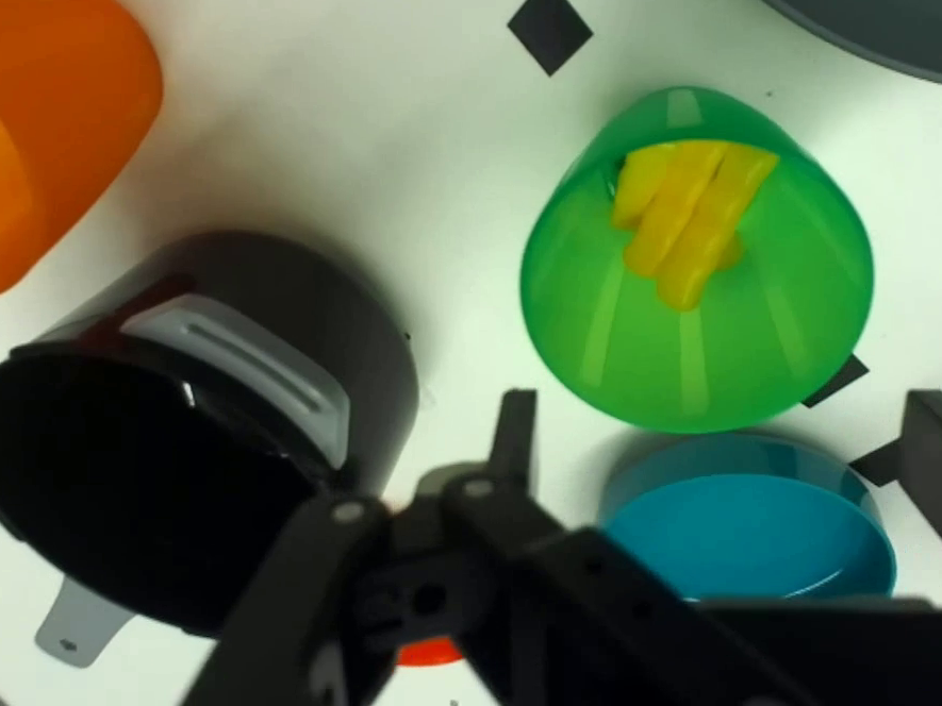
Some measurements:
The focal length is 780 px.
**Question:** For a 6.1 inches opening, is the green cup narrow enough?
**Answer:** Yes.

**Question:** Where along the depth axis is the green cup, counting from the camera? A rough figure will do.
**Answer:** About 8 inches.

